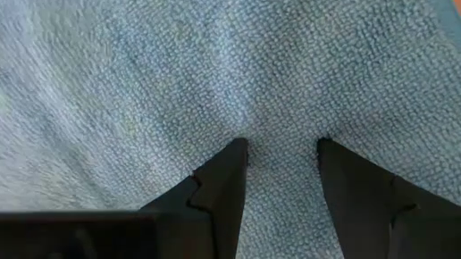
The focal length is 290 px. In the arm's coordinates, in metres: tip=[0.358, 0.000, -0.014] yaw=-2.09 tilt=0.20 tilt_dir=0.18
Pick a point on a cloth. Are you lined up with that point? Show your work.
Cloth: at (281, 71)
Going straight down, the gripper lands at: (283, 151)
Offset right in the picture ≈ 0.000 m
Offset up in the picture ≈ 0.032 m
Picture right, in the arm's axes = (cos(yaw), sin(yaw)) = (cos(-2.09), sin(-2.09)) = (-0.496, -0.868)
Picture up, in the arm's axes = (-sin(yaw), cos(yaw)) = (0.868, -0.496)
Move = offset right × picture right + offset up × picture up = 0.000 × (-0.496, -0.868) + 0.032 × (0.868, -0.496) = (0.028, -0.016) m
Goal = tip + move = (0.358, 0.000) + (0.028, -0.016) = (0.386, -0.016) m
Length of the move = √(0.028² + (-0.016)²) = 0.032 m
Lined up (within 0.02 m)? 0.032 ≥ 0.02, so no
